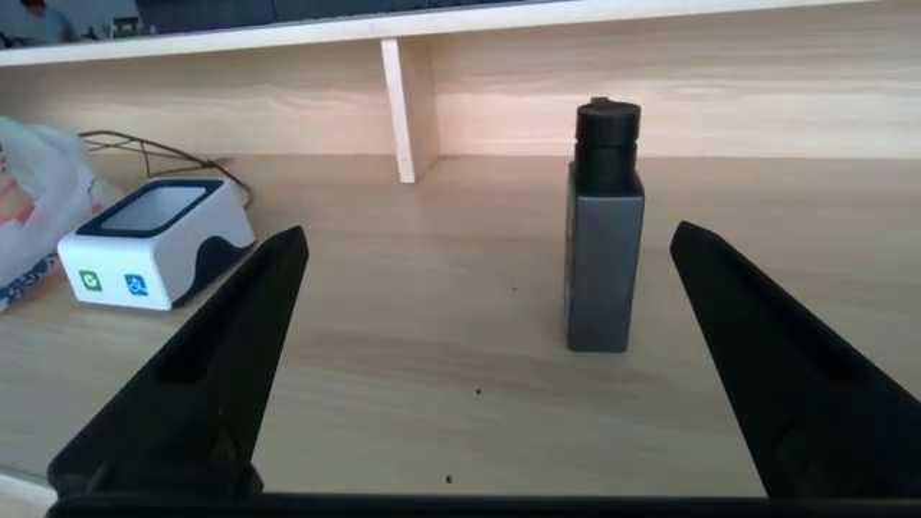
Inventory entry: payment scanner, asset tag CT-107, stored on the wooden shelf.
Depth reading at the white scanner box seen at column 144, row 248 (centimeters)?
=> 34.0 cm.
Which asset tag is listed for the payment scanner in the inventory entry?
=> CT-107
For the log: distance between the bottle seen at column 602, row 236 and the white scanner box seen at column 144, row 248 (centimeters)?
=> 31.7 cm.
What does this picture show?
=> Two black gripper fingers reach toward a dark rectangular bottle on a pale wooden surface, with a white box-shaped device and a plastic bag to the left.
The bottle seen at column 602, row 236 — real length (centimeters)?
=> 14.2 cm.
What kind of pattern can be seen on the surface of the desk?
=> Light wood grain
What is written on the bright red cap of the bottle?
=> The cap is black, not red.
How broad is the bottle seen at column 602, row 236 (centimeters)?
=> 3.7 cm.
